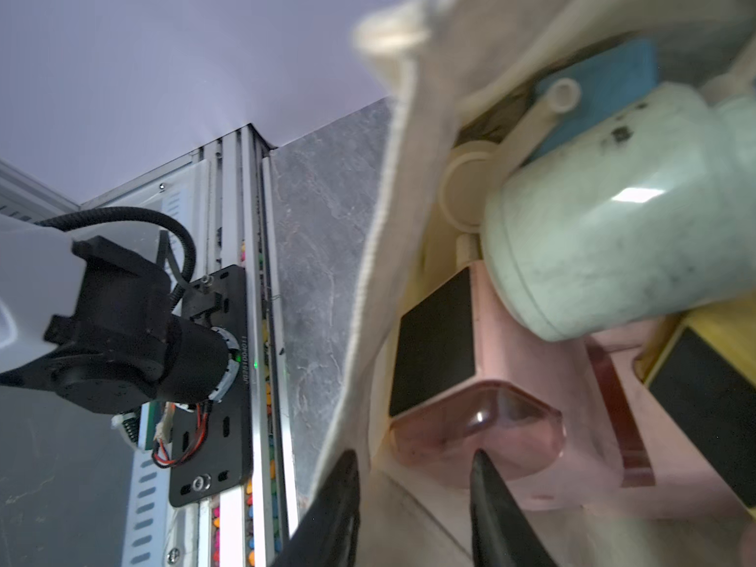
For a straight-on approach to the yellow dark-windowed sharpener located at x=738, y=347, what lateral and vertical repositioning does the gripper need first? No need to be exact. Answer in a sentence. Answer: To center the yellow dark-windowed sharpener located at x=738, y=347 on the tool axis, the gripper moves 3 inches right and 1 inch up.
Guess how far the yellow dark-windowed sharpener located at x=738, y=347 is from the lens. No need to be exact. Answer in a sentence. Answer: The camera sees the yellow dark-windowed sharpener located at x=738, y=347 at a depth of 3 inches.
